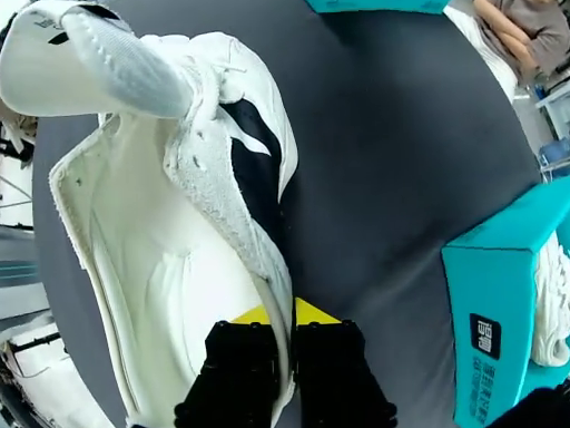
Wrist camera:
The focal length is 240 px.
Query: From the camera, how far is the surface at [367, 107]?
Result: 25.8 cm
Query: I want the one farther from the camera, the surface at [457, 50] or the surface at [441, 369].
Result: the surface at [457, 50]
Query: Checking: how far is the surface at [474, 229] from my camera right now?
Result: 22.8 cm
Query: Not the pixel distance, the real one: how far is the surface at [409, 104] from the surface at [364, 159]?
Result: 11.3 cm
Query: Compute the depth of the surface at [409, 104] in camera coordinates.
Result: 25.6 cm
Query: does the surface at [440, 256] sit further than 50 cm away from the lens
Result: no
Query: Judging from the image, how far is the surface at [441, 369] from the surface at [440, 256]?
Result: 17.3 cm
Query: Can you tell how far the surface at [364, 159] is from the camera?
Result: 25.2 cm
